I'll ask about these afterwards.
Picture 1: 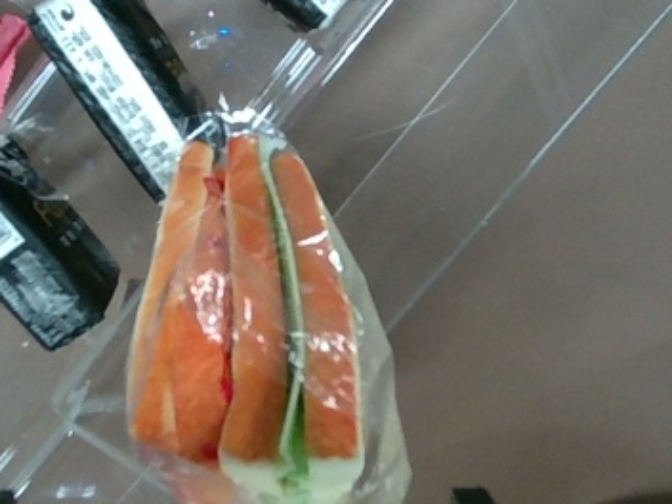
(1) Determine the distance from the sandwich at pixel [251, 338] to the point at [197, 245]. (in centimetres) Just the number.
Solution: 3.7
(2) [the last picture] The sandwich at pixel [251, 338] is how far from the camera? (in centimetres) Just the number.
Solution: 16.0
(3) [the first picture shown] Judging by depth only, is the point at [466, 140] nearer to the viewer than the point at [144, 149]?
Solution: nope
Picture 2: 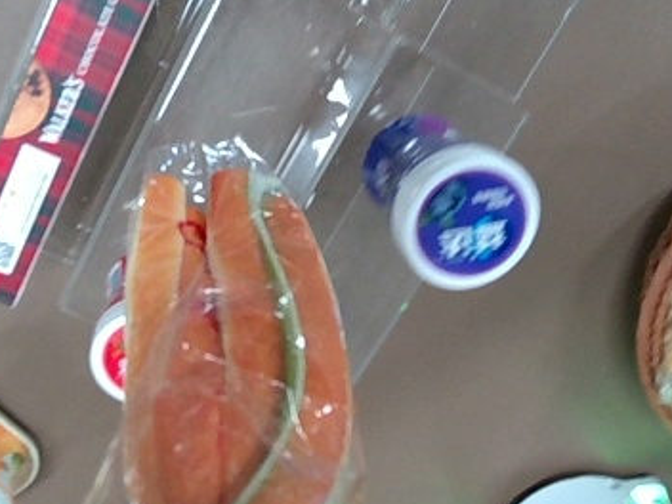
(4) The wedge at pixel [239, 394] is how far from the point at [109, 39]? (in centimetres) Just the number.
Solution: 27.0
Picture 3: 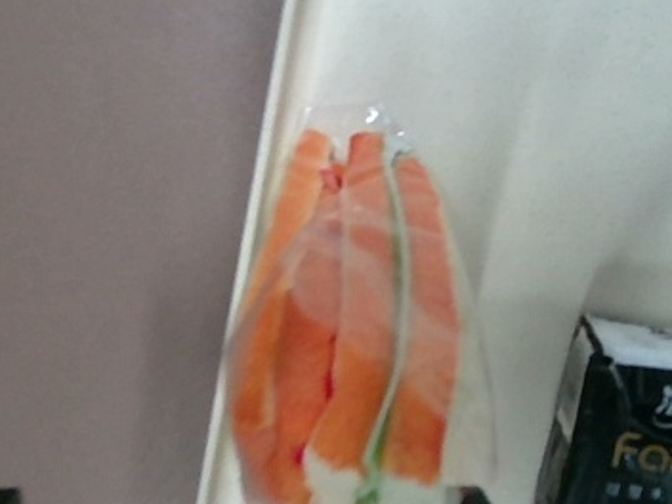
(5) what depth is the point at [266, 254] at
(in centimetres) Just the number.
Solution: 18.4
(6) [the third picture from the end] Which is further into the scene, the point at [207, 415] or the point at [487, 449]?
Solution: point at [487, 449]
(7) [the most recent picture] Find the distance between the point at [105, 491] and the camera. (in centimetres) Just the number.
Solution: 26.2
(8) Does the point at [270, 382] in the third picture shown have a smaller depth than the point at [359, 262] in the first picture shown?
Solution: yep
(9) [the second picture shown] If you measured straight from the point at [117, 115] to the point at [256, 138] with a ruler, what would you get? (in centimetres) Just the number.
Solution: 9.2
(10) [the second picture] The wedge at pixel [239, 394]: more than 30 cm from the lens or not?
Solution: nope
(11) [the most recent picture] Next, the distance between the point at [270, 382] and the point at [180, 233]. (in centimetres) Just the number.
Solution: 9.7
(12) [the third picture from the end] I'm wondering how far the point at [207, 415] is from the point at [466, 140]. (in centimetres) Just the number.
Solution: 27.7
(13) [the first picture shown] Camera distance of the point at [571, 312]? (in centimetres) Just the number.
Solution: 43.5
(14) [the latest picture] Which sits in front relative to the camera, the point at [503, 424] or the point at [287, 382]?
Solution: point at [287, 382]
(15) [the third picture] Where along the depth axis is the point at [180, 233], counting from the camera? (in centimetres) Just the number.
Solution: 23.6
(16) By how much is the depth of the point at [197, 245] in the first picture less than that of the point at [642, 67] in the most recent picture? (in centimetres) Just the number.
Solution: 3.0
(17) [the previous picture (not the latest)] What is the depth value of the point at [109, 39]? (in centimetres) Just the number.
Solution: 35.0
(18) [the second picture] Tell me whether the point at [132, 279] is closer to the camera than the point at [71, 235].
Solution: yep
